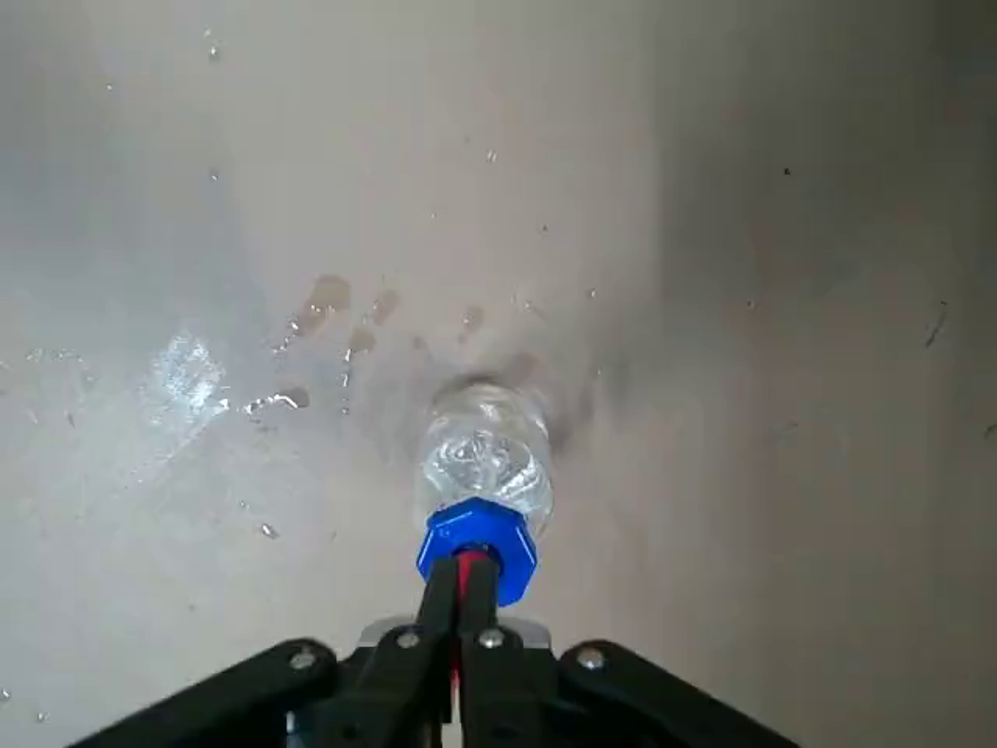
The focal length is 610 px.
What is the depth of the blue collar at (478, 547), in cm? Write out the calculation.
Real size ≈ 3.4 cm
Opposite edges: (426, 530), (537, 566)
Apparent size = √((537 - 426)² + (566 - 530)²) = 117 px
Distance from the camera = focal length · real size / apparent size = 610 · 3.4 / 117 = 17.7 cm
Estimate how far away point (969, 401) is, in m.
0.274
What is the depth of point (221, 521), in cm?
29.8
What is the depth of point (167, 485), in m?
0.293
